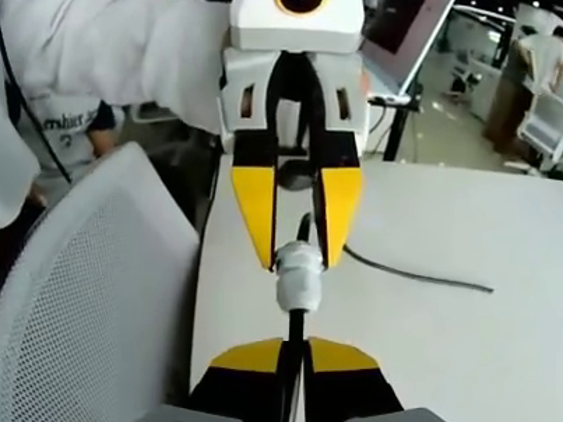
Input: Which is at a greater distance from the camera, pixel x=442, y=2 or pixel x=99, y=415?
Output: Pixel x=442, y=2 is further.
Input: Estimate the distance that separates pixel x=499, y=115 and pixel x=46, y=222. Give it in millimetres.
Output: Approximately 3689 mm.
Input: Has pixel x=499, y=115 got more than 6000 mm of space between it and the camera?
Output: No.
